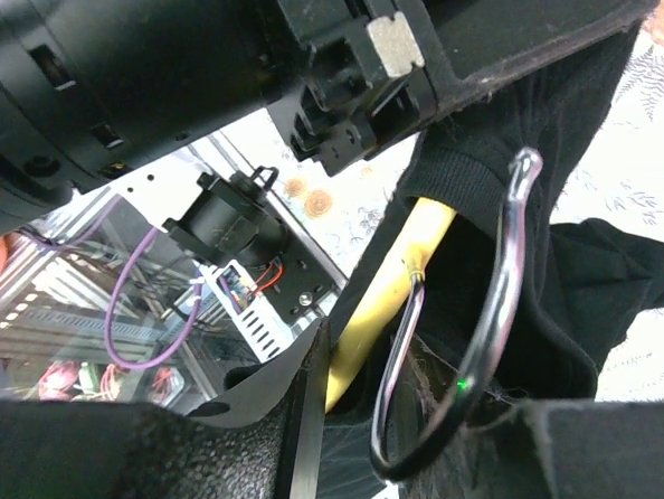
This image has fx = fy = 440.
Input: Which side of the fingers is the t-shirt at pixel (626, 269) on, and how far over?
1. right: 22 centimeters
2. left: 22 centimeters
Output: 1
Input: How far back from the lens is the t-shirt at pixel (626, 269)?
1. 16 centimeters
2. 79 centimeters
3. 36 centimeters
Output: 3
